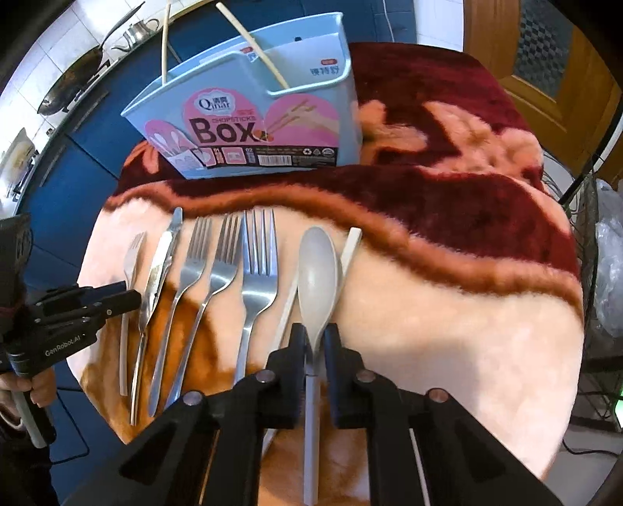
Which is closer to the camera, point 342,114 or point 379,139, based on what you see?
point 342,114

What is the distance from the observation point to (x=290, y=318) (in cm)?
13.7

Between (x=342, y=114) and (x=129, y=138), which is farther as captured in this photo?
(x=129, y=138)

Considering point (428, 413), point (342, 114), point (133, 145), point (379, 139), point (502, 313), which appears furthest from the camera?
point (133, 145)

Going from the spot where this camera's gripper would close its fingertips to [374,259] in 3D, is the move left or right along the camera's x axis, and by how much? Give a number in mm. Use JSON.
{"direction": "right", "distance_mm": 35}

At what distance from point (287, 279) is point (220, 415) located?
93mm

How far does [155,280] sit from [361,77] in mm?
305

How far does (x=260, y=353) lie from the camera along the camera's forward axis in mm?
135

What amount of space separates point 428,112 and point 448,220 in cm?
12.2

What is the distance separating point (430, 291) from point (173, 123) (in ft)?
0.697

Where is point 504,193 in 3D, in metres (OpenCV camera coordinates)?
(0.138, -0.055, 0.124)

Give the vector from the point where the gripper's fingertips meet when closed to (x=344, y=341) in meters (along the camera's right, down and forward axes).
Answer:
(0.017, 0.002, -0.004)

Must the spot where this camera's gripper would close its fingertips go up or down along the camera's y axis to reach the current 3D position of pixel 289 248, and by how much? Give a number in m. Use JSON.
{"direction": "up", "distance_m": 0.050}

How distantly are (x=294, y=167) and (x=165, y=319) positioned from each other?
6.23 inches

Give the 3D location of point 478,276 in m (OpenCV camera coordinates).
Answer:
(0.098, 0.003, 0.115)

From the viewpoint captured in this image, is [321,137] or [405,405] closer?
[405,405]

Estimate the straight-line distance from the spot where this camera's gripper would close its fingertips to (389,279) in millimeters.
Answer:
53

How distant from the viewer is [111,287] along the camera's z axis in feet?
0.561

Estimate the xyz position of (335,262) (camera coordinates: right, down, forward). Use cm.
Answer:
(1.3, -0.4, 12.6)

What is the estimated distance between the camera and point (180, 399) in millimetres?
63

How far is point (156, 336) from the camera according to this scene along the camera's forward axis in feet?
0.524

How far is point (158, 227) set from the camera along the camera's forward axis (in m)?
0.198

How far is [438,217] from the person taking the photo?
13.3 centimetres

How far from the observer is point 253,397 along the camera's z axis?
0.222 feet

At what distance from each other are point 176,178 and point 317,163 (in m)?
0.177

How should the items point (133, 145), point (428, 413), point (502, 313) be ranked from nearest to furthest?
point (428, 413)
point (502, 313)
point (133, 145)

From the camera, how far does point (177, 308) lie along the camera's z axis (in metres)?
0.162
